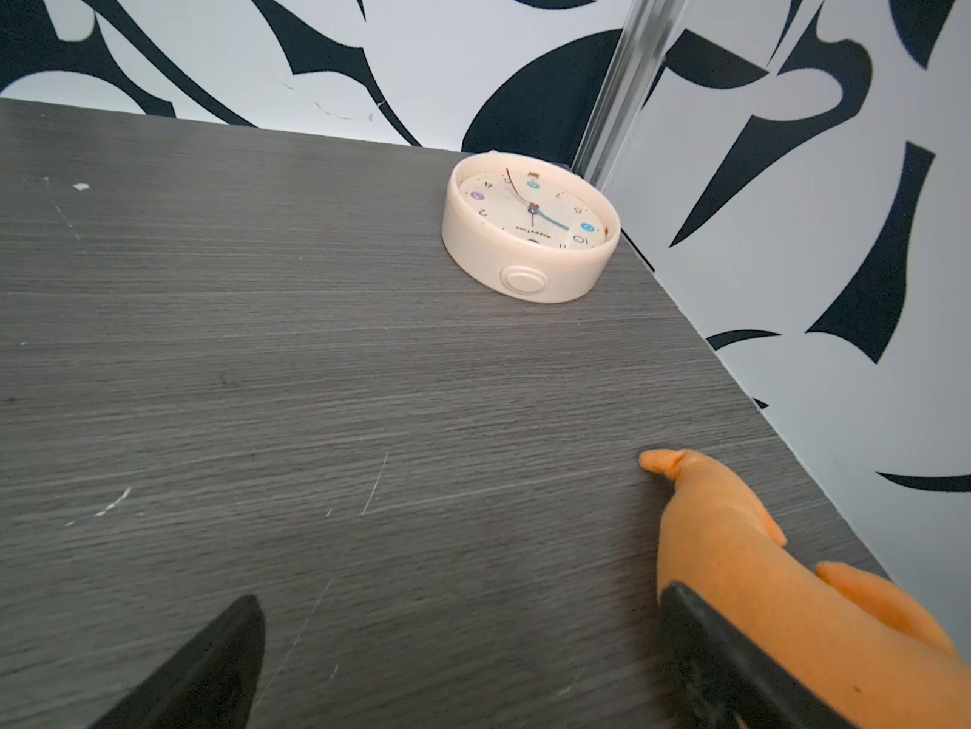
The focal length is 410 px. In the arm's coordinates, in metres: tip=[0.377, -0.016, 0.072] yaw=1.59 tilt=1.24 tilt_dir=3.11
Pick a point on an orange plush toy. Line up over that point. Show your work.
Orange plush toy: pixel (835, 624)
Where the gripper would land: (449, 657)
Offset right in the picture ≈ 0.099 m
Offset up in the picture ≈ 0.001 m
Picture right, in the arm's axes = (cos(yaw), sin(yaw)) = (cos(1.59), sin(1.59)) = (-0.019, 1.000)
Picture up, in the arm's axes = (-sin(yaw), cos(yaw)) = (-1.000, -0.019)
Move = offset right × picture right + offset up × picture up = 0.099 × (-0.019, 1.000) + 0.001 × (-1.000, -0.019) = (-0.003, 0.099) m
Target = tip + move = (0.377, -0.016) + (-0.003, 0.099) = (0.374, 0.083) m
Distance to move = √((-0.003)² + 0.099²) = 0.099 m
Lined up before moving (within 0.02 m)? 0.099 ≥ 0.02, so no
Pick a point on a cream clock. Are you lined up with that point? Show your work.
Cream clock: pixel (531, 226)
Where the gripper would land: (449, 657)
Offset right in the picture ≈ 0.037 m
Offset up in the picture ≈ 0.217 m
Picture right, in the arm's axes = (cos(yaw), sin(yaw)) = (cos(1.59), sin(1.59)) = (-0.019, 1.000)
Picture up, in the arm's axes = (-sin(yaw), cos(yaw)) = (-1.000, -0.019)
Move = offset right × picture right + offset up × picture up = 0.037 × (-0.019, 1.000) + 0.217 × (-1.000, -0.019) = (-0.218, 0.033) m
Target = tip + move = (0.377, -0.016) + (-0.218, 0.033) = (0.159, 0.017) m
Distance to move = √((-0.218)² + 0.033²) = 0.220 m
Lined up (within 0.02 m)? 0.220 ≥ 0.02, so no
